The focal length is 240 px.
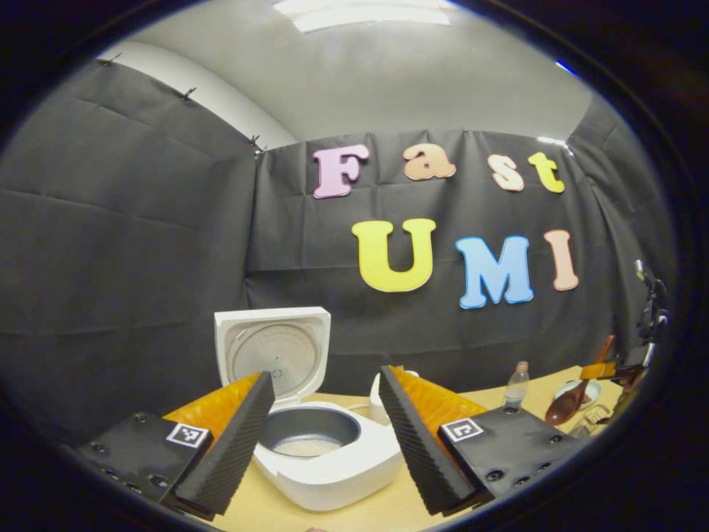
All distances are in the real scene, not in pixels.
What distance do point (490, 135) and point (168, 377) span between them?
1968mm

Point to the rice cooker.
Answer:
[326, 462]

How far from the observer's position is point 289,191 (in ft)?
3.743

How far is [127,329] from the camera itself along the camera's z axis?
0.445 metres

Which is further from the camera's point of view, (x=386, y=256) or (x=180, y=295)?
(x=386, y=256)

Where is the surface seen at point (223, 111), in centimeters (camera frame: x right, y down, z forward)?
(-113.2, -166.1, 148.3)

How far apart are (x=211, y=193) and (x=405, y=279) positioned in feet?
3.095

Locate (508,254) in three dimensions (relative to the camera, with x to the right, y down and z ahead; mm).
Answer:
(649, -55, 836)

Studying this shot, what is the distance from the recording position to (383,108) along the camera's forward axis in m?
2.102

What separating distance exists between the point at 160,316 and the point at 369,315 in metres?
0.781

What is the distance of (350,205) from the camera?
3.408ft

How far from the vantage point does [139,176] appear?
1.671 feet

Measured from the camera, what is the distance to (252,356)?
1.346 ft

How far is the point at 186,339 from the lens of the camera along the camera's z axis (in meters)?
0.674

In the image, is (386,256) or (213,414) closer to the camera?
(213,414)

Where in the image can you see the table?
[540, 403]

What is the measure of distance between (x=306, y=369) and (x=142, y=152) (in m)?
0.995

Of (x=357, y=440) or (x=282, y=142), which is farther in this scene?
(x=282, y=142)

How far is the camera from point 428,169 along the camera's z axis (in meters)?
0.998
